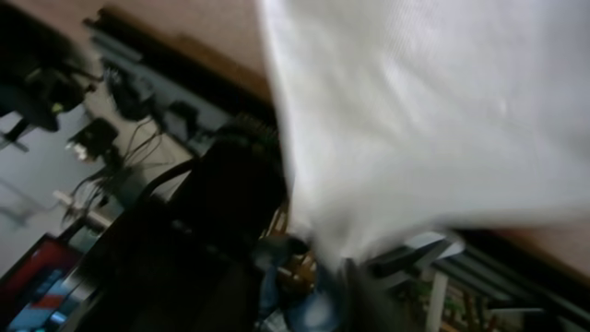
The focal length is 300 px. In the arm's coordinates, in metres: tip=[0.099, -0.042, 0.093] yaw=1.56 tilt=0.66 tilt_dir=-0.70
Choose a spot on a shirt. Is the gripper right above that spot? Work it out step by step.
Shirt: at (416, 110)
Going straight down, the gripper lands at: (381, 92)
Offset right in the image ≈ 0.018 m
Offset up in the image ≈ -0.005 m
Image right, in the arm's axes = (cos(yaw), sin(yaw)) = (cos(1.56), sin(1.56)) = (0.011, 1.000)
Image up, in the arm's axes = (-sin(yaw), cos(yaw)) = (-1.000, 0.011)
Move = offset right × image right + offset up × image up = 0.018 × (0.011, 1.000) + (-0.005) × (-1.000, 0.011) = (0.005, 0.018) m
Goal = tip + move = (0.099, -0.042) + (0.005, 0.018) = (0.104, -0.024) m
Distance to move = √(0.005² + 0.018²) = 0.019 m
Lined up (within 0.02 m)? 0.019 < 0.02, so yes
